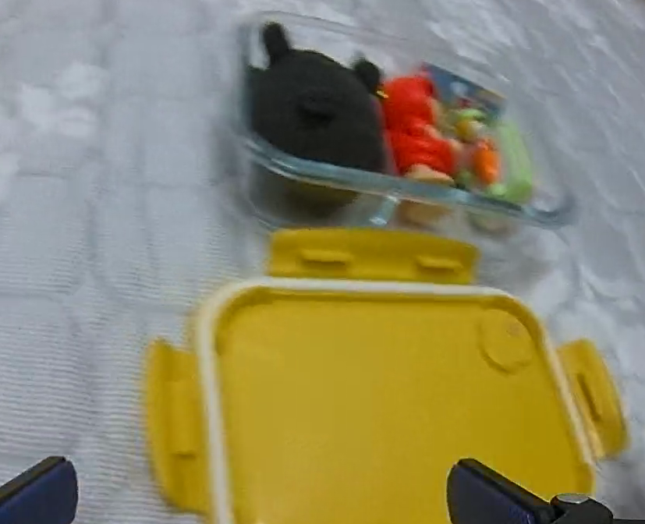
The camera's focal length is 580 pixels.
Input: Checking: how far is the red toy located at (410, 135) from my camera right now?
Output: 31.4 cm
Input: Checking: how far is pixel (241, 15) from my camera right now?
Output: 42.0 cm
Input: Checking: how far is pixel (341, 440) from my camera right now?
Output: 22.9 cm
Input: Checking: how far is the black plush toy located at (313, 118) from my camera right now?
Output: 26.2 cm
